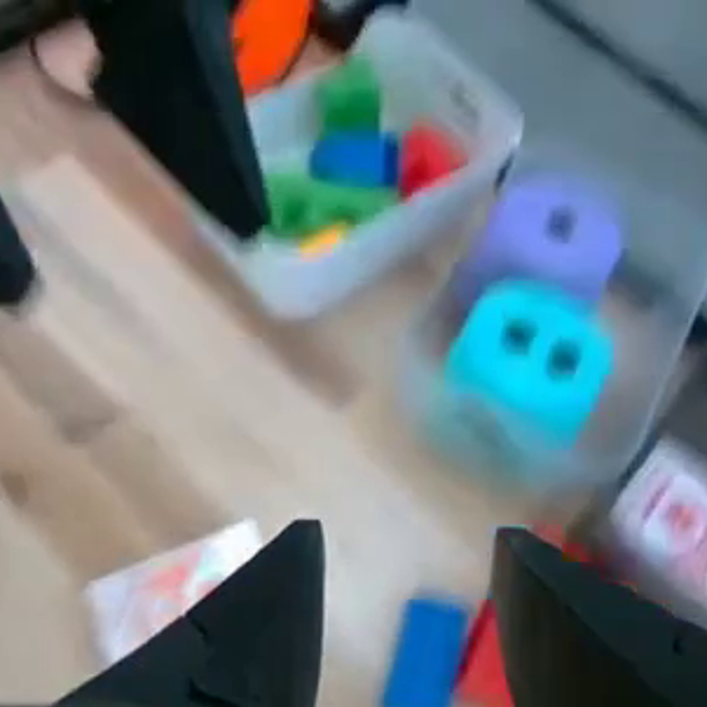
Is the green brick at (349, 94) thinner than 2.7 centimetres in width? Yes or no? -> no
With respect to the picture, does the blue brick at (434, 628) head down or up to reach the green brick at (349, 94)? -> up
